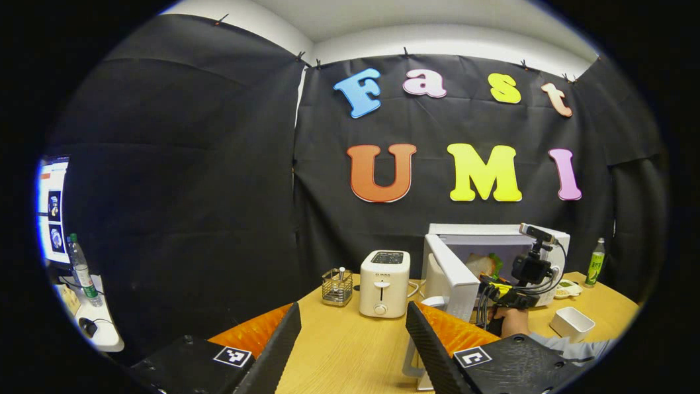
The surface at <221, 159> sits 753 mm from the camera.
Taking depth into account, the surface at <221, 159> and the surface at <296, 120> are 504 mm apart.
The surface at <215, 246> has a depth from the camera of 721 mm.
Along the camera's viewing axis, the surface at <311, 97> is 1110 mm out.
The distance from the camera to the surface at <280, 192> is 979 mm.
